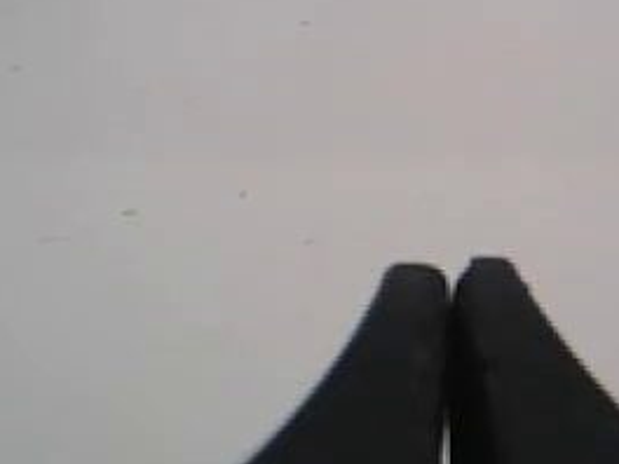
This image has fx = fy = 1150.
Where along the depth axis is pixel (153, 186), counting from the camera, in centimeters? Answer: Roughly 45.8 cm.
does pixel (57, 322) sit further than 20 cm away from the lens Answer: Yes
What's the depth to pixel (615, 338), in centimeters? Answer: 36.9 cm.
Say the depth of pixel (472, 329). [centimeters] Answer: That's 10.0 cm.
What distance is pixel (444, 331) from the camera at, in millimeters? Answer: Maybe 100 mm.
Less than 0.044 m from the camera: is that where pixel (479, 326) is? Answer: No
